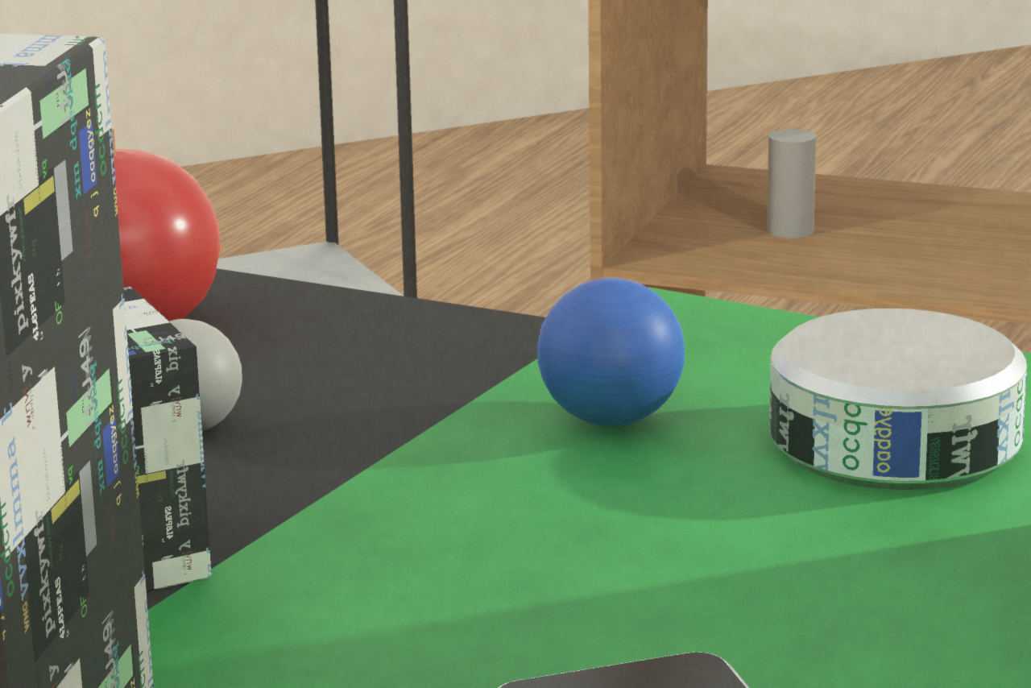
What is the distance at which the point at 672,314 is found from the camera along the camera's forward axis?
88.6 centimetres

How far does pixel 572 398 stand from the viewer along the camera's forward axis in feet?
2.88

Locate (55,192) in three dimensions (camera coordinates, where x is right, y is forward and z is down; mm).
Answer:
(-86, 481, -28)

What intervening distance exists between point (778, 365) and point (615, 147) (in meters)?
1.12

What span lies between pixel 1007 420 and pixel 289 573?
0.790ft

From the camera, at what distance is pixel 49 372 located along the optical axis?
483 mm

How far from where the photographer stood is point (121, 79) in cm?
326.5

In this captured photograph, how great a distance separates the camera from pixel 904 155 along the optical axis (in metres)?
3.33

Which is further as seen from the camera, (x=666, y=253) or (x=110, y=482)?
(x=666, y=253)

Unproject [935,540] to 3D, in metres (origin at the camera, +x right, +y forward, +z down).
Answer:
(0.131, 0.807, 0.061)

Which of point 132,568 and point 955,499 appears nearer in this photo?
point 132,568

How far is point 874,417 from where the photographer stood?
83.2 cm

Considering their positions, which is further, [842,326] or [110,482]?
[842,326]

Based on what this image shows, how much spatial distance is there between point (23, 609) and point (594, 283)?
0.43 metres

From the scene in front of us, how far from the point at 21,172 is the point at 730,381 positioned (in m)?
0.50

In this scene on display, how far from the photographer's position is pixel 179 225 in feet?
3.14

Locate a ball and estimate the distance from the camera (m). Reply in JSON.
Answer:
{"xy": [610, 351], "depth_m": 0.868}

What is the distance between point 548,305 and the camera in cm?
282.0
